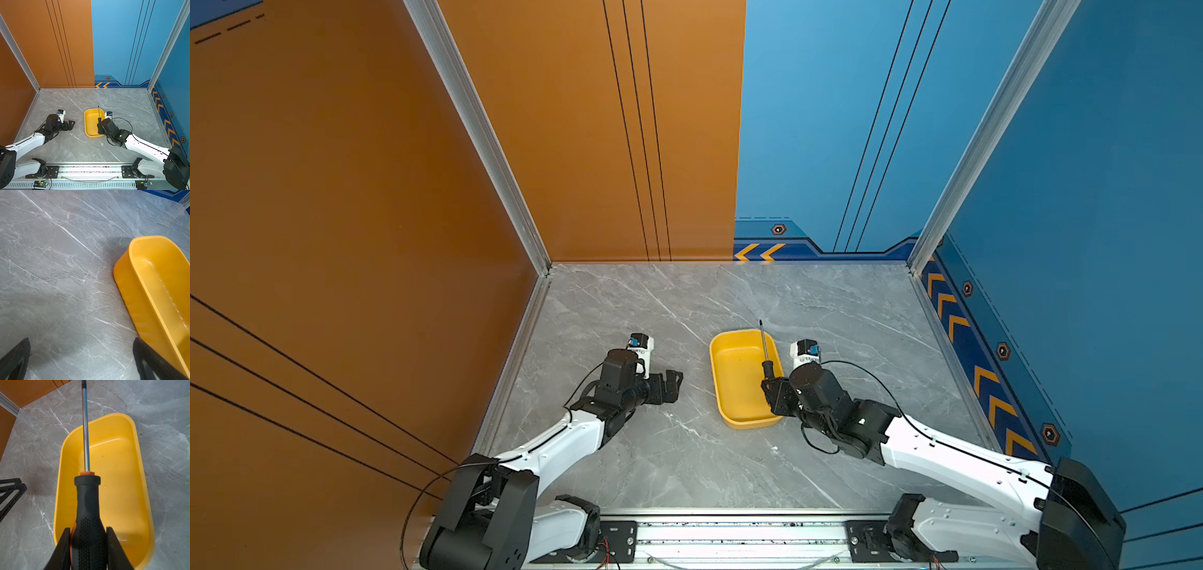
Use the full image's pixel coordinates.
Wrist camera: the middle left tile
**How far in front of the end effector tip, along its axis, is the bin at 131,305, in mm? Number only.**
93

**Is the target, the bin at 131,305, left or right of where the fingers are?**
right

